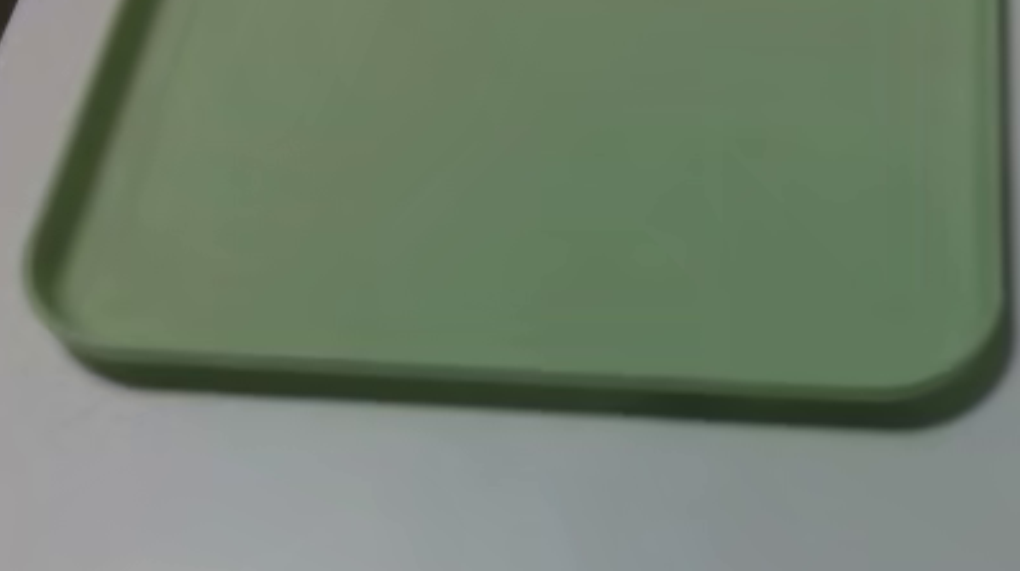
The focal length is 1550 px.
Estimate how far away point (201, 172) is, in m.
0.45
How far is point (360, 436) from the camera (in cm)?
40.2
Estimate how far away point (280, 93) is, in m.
0.46
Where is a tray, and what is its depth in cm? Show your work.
Location: (539, 106)
Edges: (80, 112), (1005, 112)
Size in pixels = 1005 - 80 = 925 px
Actual size ~ 26.7 cm
Distance = focal length * actual size / size in pixels = 1550 * 26.7 / 925 = 44.7 cm
